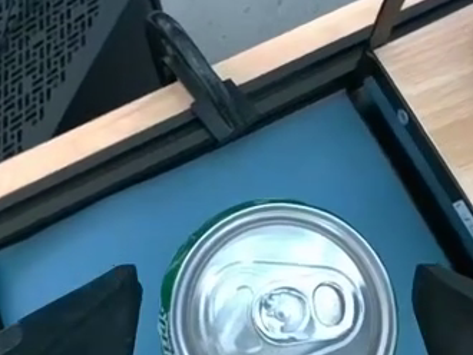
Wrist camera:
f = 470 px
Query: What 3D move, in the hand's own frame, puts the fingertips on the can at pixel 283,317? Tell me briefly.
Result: You'd move 0.2 centimeters right, 0.6 centimeters down and 0.2 centimeters back.
